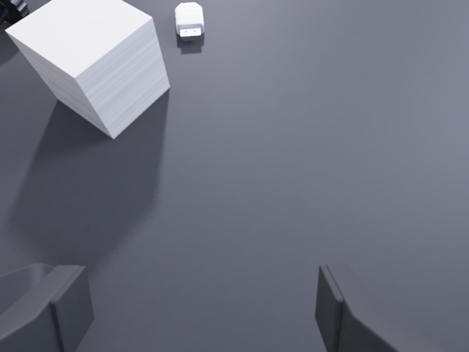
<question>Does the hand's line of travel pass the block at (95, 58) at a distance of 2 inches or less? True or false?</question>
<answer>False</answer>
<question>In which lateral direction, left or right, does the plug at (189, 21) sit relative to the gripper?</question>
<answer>Left</answer>
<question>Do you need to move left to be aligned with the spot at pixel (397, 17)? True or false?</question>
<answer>False</answer>
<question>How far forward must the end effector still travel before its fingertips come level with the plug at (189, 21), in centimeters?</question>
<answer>15.2 centimeters</answer>
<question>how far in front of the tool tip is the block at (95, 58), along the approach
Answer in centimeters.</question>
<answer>6.7 centimeters</answer>
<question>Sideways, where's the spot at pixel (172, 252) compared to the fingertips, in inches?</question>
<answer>0.8 inches to the left</answer>
